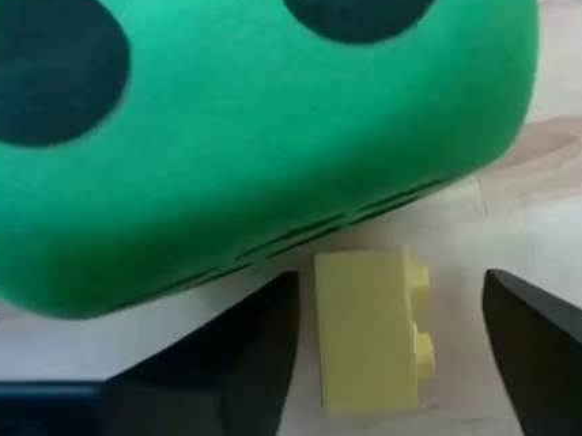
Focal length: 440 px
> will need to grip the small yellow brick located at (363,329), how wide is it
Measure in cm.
2.0 centimetres
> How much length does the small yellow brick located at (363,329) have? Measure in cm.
3.2 centimetres
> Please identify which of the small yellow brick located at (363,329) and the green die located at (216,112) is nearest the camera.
the green die
